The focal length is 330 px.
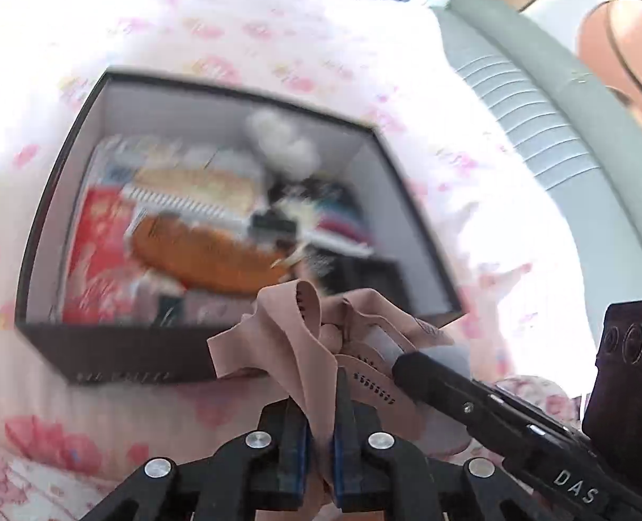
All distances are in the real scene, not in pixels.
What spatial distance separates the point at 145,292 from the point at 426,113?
2.219ft

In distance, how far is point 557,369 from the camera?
424mm

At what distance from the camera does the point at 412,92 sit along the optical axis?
0.69 metres

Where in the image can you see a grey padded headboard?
(581, 151)

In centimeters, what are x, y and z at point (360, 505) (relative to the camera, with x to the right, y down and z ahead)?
(1.0, 5.7, 6.0)

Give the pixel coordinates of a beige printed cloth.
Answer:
(302, 329)

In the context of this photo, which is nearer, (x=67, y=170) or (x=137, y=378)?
(x=67, y=170)

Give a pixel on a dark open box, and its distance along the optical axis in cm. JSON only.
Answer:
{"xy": [121, 366], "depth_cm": 16.6}

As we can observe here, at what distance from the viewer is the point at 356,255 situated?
30.6 centimetres

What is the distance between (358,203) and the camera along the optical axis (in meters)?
0.38

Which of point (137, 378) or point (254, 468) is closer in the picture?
point (254, 468)

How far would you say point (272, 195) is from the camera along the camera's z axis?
1.017ft

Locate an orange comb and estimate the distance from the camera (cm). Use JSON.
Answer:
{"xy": [207, 253], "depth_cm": 23.6}

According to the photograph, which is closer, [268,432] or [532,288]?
[268,432]

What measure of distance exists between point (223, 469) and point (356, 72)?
0.81 m

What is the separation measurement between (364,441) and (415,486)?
2.1 centimetres

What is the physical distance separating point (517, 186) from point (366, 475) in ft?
2.04

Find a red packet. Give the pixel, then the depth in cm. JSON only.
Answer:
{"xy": [98, 256], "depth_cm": 19.5}

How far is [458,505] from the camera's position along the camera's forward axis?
5.6cm

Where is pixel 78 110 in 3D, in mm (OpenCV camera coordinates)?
(-274, -182, 267)

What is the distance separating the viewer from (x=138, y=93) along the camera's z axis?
0.24 metres

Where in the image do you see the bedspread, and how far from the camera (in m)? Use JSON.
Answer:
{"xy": [318, 92], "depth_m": 0.560}

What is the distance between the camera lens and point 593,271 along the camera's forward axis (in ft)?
1.95
